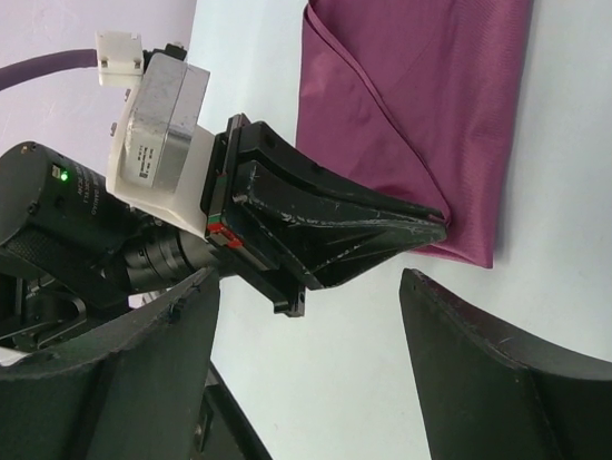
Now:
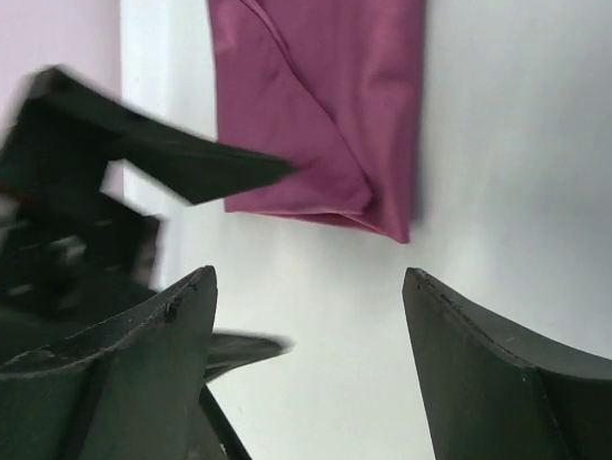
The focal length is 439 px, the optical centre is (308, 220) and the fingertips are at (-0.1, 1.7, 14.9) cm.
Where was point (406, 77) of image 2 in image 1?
[500, 134]
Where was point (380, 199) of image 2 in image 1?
[465, 230]
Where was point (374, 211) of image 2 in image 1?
[457, 239]
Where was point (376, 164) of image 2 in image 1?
[467, 202]
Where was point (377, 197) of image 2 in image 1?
[461, 228]
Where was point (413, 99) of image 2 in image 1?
[504, 152]
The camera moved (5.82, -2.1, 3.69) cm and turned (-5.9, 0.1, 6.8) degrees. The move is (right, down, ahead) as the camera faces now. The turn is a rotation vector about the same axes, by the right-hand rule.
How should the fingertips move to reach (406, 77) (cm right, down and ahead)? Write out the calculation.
Match in image 1: (500, 134)
Lens distortion: small
With the camera's turn undone = (500, 134) rotated by (5.9, -0.1, -6.8) degrees = (490, 63)
Disparity in x = 490 - 406 = 84 px
Pixels from centre = 490 - 308 = 182 px
Depth = (focal length * move right - pixels from centre * move ahead) / disparity = (439 * 5.82 - 182 * 3.69) / 84 = (2554.98 - 671.58) / 84 = 1883.4 / 84 = 22.4 cm
Right of the camera = (x - centre x) * depth / focal length = (406 - 308) * 22.4 / 439 = 5.0 cm
Down from the camera = (y - centre y) * depth / focal length = (77 - 220) * 22.4 / 439 = -7.3 cm
Offset = (right, down, depth) - fingertips = (5.0, -7.3, 22.4) - (-0.1, 1.7, 14.9) = (5.1, -9.0, 7.5) cm
Would the fingertips close on that exact spot? no
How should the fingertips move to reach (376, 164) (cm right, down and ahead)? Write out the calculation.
Match in image 1: (467, 202)
Lens distortion: small
With the camera's turn undone = (467, 202) rotated by (5.9, -0.1, -6.8) degrees = (462, 138)
Disparity in x = 462 - 376 = 86 px
Pixels from centre = 462 - 308 = 154 px
Depth = (focal length * move right - pixels from centre * move ahead) / disparity = (439 * 5.82 - 154 * 3.69) / 86 = (2554.98 - 568.26) / 86 = 1986.72 / 86 = 23.1 cm
Right of the camera = (x - centre x) * depth / focal length = (376 - 308) * 23.1 / 439 = 3.6 cm
Down from the camera = (y - centre y) * depth / focal length = (164 - 220) * 23.1 / 439 = -2.9 cm
Offset = (right, down, depth) - fingertips = (3.6, -2.9, 23.1) - (-0.1, 1.7, 14.9) = (3.7, -4.6, 8.2) cm
Would the fingertips close on that exact spot? no
